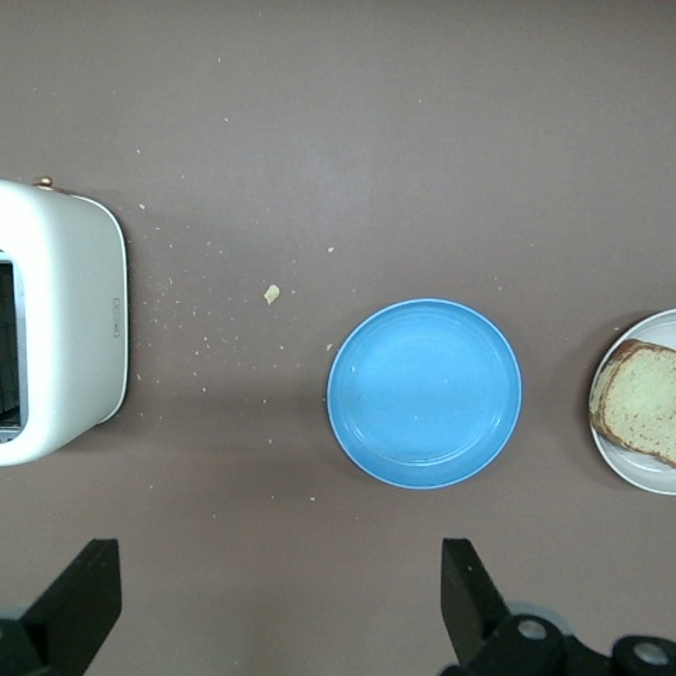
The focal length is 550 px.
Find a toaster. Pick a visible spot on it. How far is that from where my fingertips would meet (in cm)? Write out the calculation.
Where the fingertips would meet: at (282, 550), depth ≈ 16.4 cm
Toaster: at (35, 254), depth ≈ 40.2 cm
Forward = object depth − fingertip depth = 40.2 − 16.4 = 23.8 cm
Right of the fingertips ≈ -19.8 cm
Down from the fingertips ≈ -12.9 cm
Straight-line distance = √(forward² + right² + down²) = √(23.8² + (-19.8)² + (-12.9)²) = 33.5 cm
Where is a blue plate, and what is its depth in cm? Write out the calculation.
Location: (423, 383)
Edges: (327, 393), (520, 393)
Apparent span = 520 − 327 = 193 px
Actual span ≈ 19.7 cm
Depth = focal length × actual span ÷ apparent span = 550 × 19.7 ÷ 193 = 56.1 cm
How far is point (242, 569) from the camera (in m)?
0.606
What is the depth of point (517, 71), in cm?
53.5
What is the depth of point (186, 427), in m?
0.583
